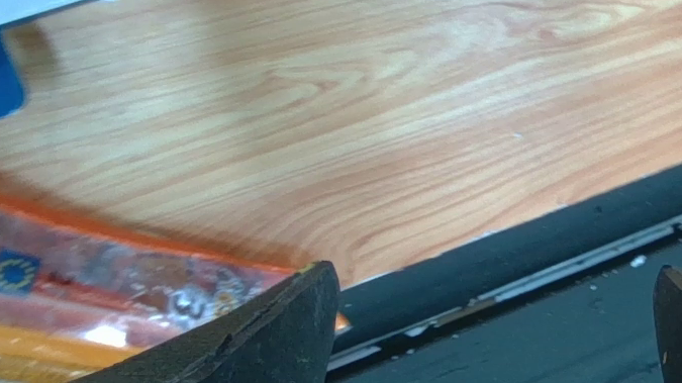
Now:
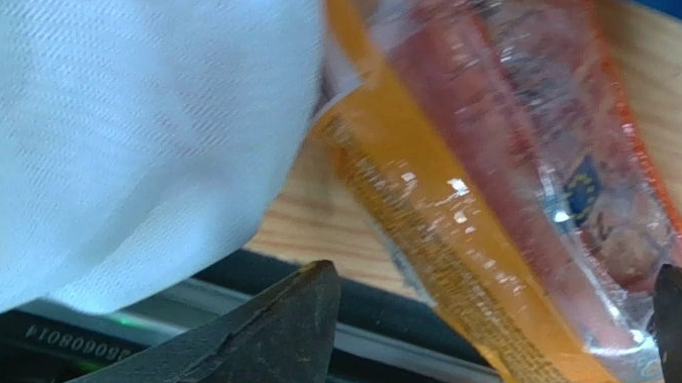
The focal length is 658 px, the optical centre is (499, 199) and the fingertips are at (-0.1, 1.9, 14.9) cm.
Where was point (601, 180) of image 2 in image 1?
[33, 254]
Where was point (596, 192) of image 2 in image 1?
[35, 263]
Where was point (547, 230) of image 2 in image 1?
[8, 302]
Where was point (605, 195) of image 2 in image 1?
[47, 260]
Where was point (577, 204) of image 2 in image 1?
[15, 278]
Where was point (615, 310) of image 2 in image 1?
[145, 315]
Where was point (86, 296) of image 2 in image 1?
out of view
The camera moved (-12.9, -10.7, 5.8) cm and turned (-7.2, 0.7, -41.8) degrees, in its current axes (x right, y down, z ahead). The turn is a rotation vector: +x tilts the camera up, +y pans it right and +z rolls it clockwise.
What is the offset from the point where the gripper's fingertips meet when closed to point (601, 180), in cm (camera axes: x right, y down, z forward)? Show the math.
In image 1: (33, 254)
Lens distortion: small
With the camera's turn undone = (33, 254) rotated by (7.2, -0.7, 41.8) degrees = (122, -161)
Disparity in x = 122 − 601 = -479 px
Pixels from centre = 122 − 499 = -377 px
Depth = (focal length × move right − pixels from centre × move ahead) ÷ disparity = (658 × (-12.9) − (-377) × 5.8) ÷ (-479) = (-8488.2 − (-2186.6)) ÷ (-479) = -6301.6 ÷ (-479) = 13.2 cm
Right of the camera = (x − centre x) × depth ÷ focal length = (601 − 499) × 13.2 ÷ 658 = 2.0 cm
Down from the camera = (y − centre y) × depth ÷ focal length = (180 − 199) × 13.2 ÷ 658 = -0.4 cm
From the fingertips = (right, down, depth) − fingertips = (2.0, -0.4, 13.2) − (-0.1, 1.9, 14.9) = (2.1, -2.3, -1.7) cm
Between the fingers? no
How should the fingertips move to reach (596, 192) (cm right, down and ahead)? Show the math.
In image 1: (35, 263)
Lens distortion: small
With the camera's turn undone = (35, 263) rotated by (7.2, -0.7, 41.8) degrees = (118, -152)
Disparity in x = 118 − 596 = -478 px
Pixels from centre = 118 − 499 = -381 px
Depth = (focal length × move right − pixels from centre × move ahead) ÷ disparity = (658 × (-12.9) − (-381) × 5.8) ÷ (-478) = (-8488.2 − (-2209.8)) ÷ (-478) = -6278.4 ÷ (-478) = 13.1 cm
Right of the camera = (x − centre x) × depth ÷ focal length = (596 − 499) × 13.1 ÷ 658 = 1.9 cm
Down from the camera = (y − centre y) × depth ÷ focal length = (192 − 199) × 13.1 ÷ 658 = -0.1 cm
From the fingertips = (right, down, depth) − fingertips = (1.9, -0.1, 13.1) − (-0.1, 1.9, 14.9) = (2.0, -2.0, -1.8) cm
Between the fingers? no
